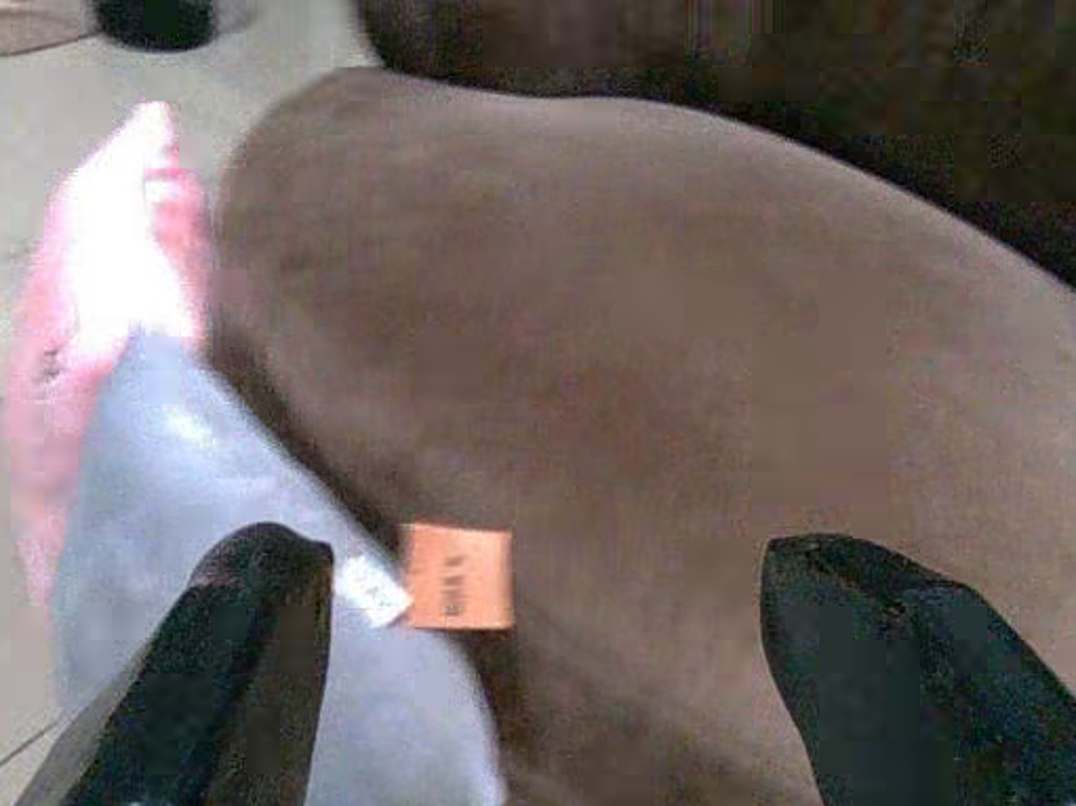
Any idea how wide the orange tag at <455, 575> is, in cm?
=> 4.3
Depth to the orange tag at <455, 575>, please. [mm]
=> 344
